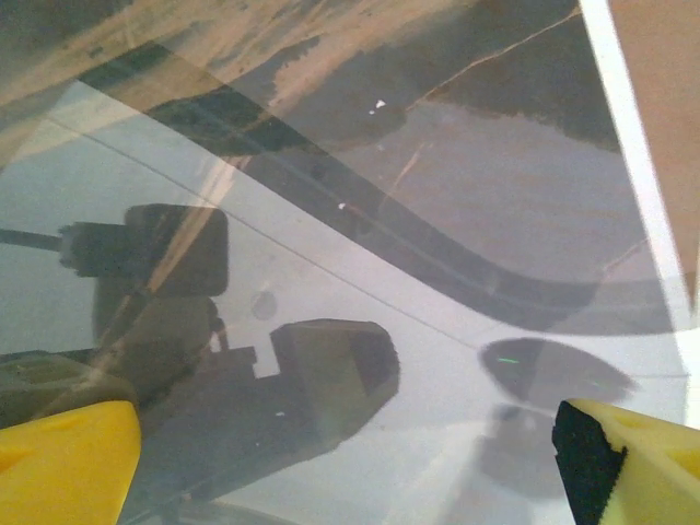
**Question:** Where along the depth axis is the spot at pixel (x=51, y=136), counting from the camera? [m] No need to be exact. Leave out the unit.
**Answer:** 0.09

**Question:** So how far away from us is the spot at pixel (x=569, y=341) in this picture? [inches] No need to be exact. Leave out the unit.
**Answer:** 6

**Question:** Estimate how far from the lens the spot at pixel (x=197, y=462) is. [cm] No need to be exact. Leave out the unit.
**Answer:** 10

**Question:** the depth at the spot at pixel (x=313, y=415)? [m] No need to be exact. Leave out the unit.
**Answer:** 0.11

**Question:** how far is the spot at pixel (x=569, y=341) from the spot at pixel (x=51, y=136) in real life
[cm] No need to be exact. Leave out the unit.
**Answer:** 16

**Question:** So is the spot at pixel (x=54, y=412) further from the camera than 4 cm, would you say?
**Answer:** Yep.

